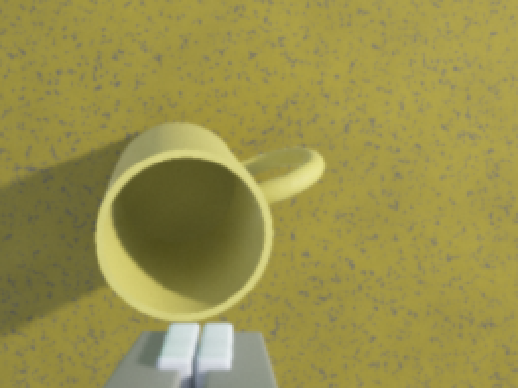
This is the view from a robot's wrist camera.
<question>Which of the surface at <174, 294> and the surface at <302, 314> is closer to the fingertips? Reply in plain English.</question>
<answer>Given the surface at <302, 314> and the surface at <174, 294>, the closer one to the gripper is the surface at <174, 294>.</answer>
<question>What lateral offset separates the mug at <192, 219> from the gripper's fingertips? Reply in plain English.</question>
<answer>The TCP must translate sideways to align with the mug at <192, 219>, by 2.3 centimeters left.</answer>
